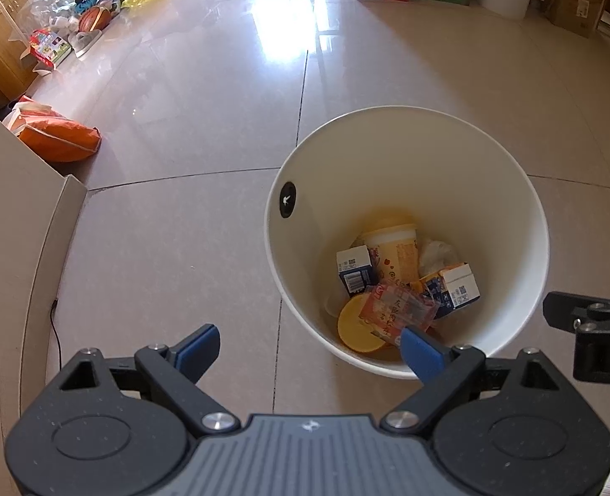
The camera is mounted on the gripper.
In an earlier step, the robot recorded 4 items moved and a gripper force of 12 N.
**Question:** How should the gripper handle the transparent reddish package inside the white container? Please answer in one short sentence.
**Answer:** Grasp it gently by its sides so that it is not crushed.

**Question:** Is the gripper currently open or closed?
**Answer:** The gripper is open.

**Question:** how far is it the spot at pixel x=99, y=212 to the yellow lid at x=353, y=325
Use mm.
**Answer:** 670 millimeters.

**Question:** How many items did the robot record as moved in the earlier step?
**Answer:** 4 items

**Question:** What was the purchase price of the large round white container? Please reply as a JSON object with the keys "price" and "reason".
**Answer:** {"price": null, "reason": "The price cannot be determined from the photo."}

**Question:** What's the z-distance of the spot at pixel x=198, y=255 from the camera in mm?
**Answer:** 570 millimeters.

